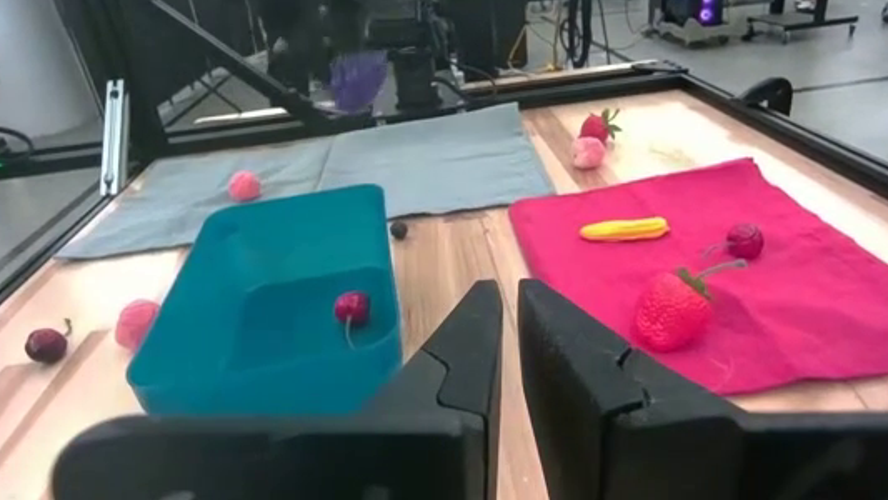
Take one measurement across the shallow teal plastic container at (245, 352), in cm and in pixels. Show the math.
True span: about 14.5 cm
Edges: (164, 303), (395, 298)
Span in the image = sqrt((395 - 164)^2 + (303 - 298)^2) = 231 px
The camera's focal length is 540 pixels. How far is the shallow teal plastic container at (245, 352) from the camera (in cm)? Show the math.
Depth = focal length * true span / span in the image = 540 * 14.5 / 231 = 33.9 cm
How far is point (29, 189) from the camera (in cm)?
67.3
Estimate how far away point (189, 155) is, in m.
0.70
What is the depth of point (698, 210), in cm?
43.2
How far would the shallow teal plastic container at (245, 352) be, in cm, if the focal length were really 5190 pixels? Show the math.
Depth = focal length * true span / span in the image = 5190 * 14.5 / 231 = 325.8 cm
